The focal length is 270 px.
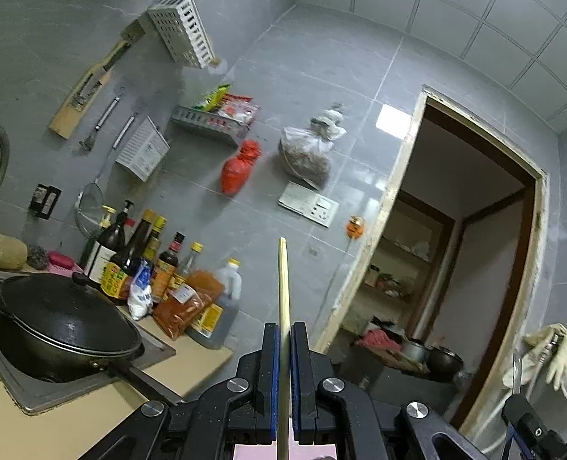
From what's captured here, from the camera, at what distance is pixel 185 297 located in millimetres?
668

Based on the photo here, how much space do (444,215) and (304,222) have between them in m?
1.819

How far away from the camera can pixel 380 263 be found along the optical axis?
211.0cm

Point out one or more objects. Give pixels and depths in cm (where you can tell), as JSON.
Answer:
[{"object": "curved faucet", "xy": [3, 155]}, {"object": "white slotted utensil holder", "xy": [184, 32]}, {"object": "pale wooden chopstick", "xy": [284, 291], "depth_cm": 14.3}, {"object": "black lidded wok", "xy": [66, 317], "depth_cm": 31.1}]

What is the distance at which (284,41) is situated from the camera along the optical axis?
1028 millimetres

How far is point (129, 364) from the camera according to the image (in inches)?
12.41

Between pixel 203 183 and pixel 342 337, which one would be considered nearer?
pixel 203 183

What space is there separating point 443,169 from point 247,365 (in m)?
2.061

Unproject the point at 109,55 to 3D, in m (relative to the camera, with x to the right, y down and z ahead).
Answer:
(-0.418, -0.446, 0.470)

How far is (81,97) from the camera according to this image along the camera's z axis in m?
0.460

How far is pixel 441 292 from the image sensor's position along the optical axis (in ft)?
5.858

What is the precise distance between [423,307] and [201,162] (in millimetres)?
1853

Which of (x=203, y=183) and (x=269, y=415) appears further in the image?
(x=203, y=183)

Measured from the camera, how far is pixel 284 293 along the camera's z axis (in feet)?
0.465

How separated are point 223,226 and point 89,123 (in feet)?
1.682

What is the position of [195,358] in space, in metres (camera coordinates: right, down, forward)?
(-0.210, 0.299, 0.571)

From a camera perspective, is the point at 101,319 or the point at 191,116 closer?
the point at 101,319

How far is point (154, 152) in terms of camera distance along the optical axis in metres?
0.745
